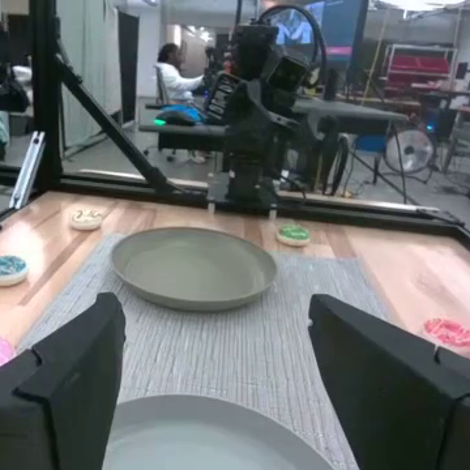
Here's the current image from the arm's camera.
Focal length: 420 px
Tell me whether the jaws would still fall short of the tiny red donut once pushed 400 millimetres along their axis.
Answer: Nope.
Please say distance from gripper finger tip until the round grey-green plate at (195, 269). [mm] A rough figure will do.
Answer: 405
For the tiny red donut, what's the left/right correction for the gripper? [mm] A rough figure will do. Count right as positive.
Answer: 256
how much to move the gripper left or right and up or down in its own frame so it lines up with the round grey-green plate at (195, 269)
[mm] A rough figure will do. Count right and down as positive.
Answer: (10, 161)
